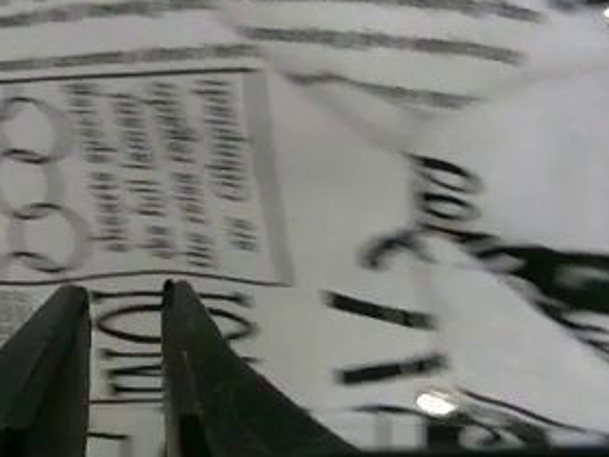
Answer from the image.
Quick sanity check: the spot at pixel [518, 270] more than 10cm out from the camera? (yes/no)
Yes
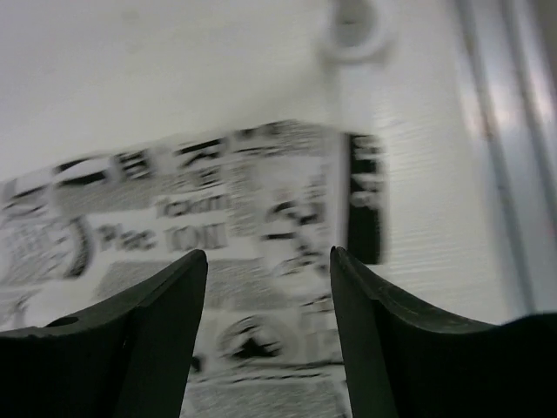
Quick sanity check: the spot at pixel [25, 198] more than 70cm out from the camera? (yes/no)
No
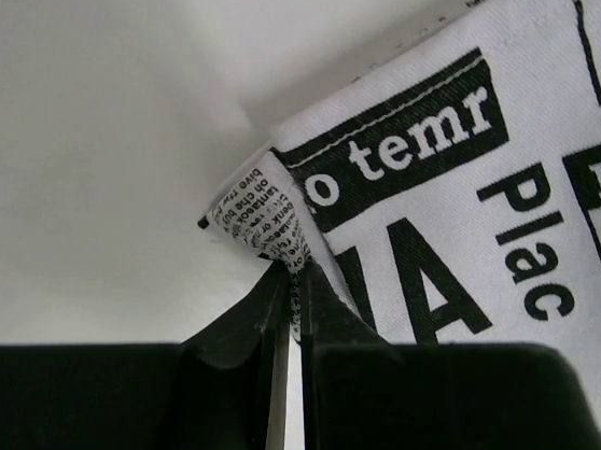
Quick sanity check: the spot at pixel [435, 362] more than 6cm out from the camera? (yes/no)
No
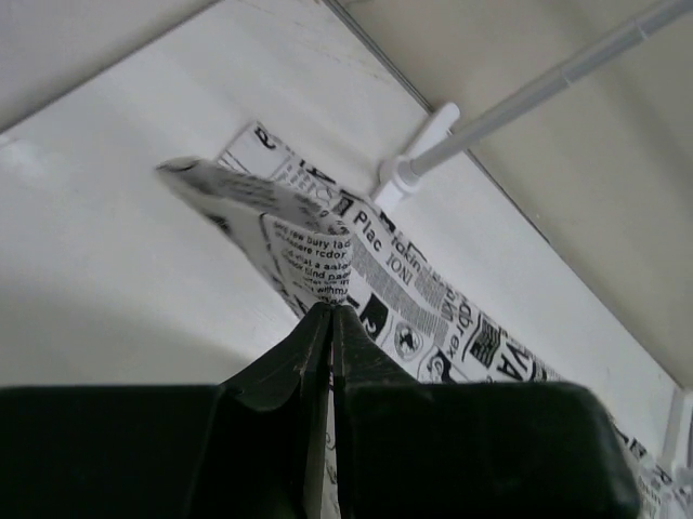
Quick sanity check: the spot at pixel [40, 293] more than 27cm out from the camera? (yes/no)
Yes
